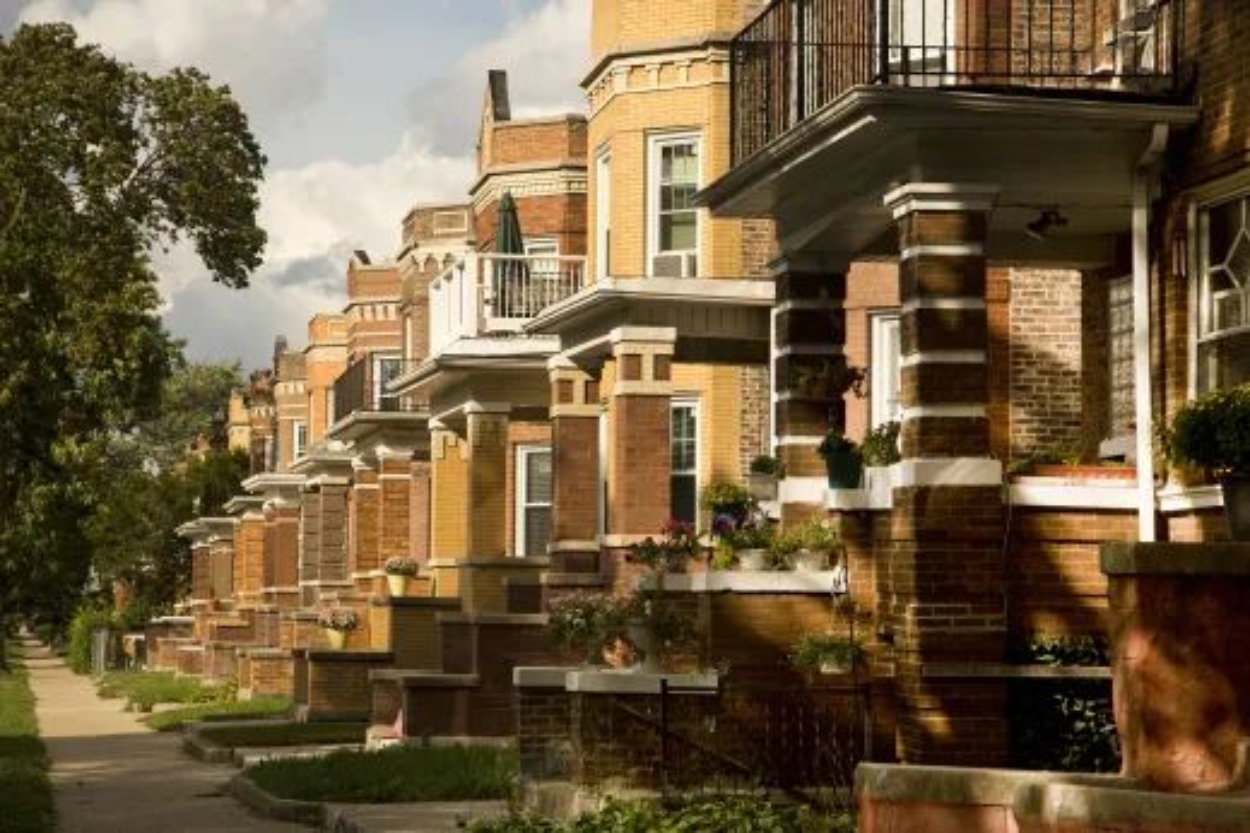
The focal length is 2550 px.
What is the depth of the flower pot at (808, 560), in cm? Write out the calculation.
Opposite edges: (792, 559), (828, 559)
Actual size ≈ 26.3 cm
Apparent size = 828 − 792 = 36 px
Depth = focal length × actual size / apparent size = 2550 × 26.3 / 36 = 1862.9 cm
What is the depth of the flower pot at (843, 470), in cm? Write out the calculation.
Opposite edges: (826, 470), (863, 470)
Actual size ≈ 27.6 cm
Apparent size = 863 − 826 = 37 px
Depth = focal length × actual size / apparent size = 2550 × 27.6 / 37 = 1902.2 cm
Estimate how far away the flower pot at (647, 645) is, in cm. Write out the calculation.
Opposite edges: (638, 623), (652, 673)
Actual size ≈ 38.6 cm
Apparent size = √((652 − 638)² + (673 − 623)²) = 52 px
Depth = focal length × actual size / apparent size = 2550 × 38.6 / 52 = 1892.9 cm
